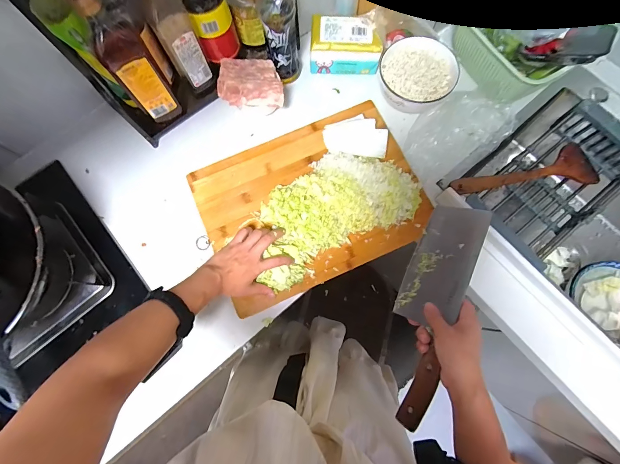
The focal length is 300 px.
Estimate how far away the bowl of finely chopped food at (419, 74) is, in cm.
61.8
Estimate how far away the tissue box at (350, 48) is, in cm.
64.3
